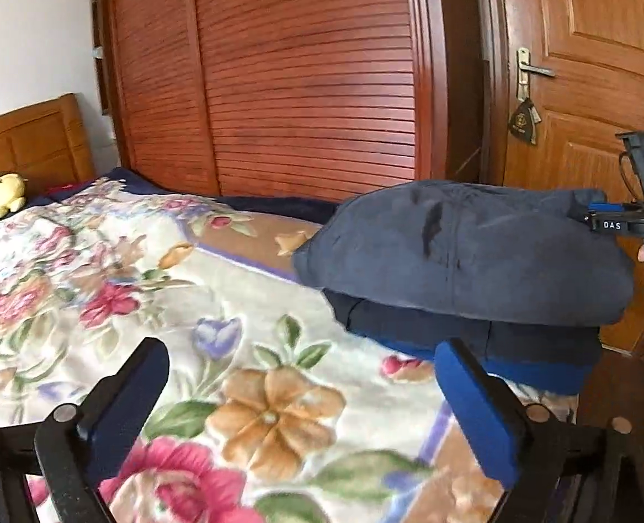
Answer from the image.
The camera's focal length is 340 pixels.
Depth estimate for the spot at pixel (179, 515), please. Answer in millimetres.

246 mm

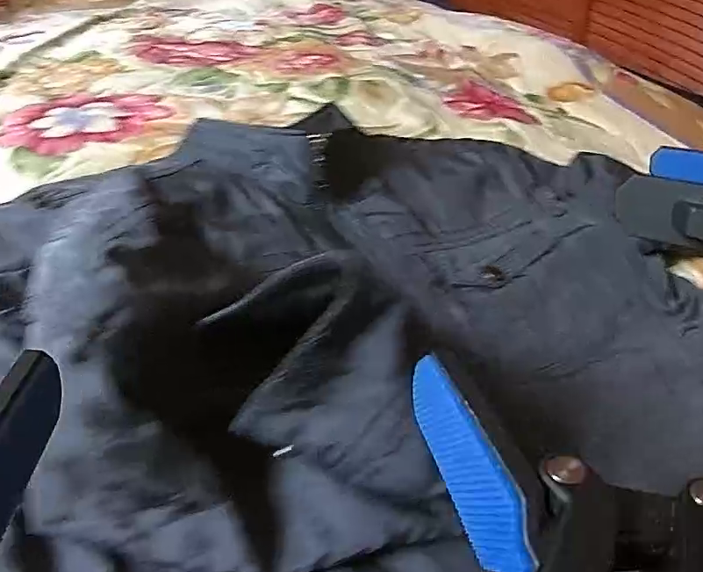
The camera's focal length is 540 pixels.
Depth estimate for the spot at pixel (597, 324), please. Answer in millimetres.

349 mm

